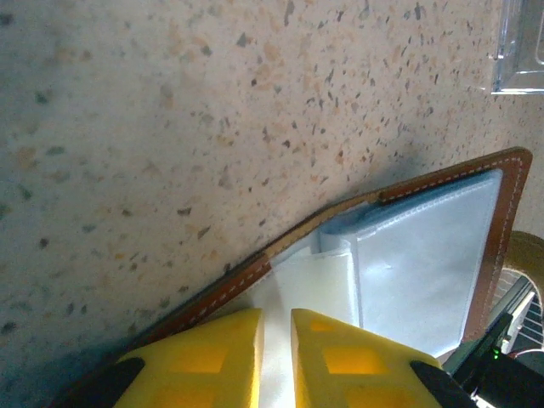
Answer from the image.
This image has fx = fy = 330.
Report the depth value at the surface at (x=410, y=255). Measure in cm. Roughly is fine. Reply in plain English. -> The camera's distance to the surface at (x=410, y=255) comes out to 11 centimeters.
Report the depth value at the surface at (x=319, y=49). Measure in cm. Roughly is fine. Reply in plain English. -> The camera's distance to the surface at (x=319, y=49) comes out to 8 centimeters.
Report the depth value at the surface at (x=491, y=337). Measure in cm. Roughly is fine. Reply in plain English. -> The camera's distance to the surface at (x=491, y=337) comes out to 42 centimeters.
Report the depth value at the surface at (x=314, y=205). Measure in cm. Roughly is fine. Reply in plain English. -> The camera's distance to the surface at (x=314, y=205) comes out to 10 centimeters.
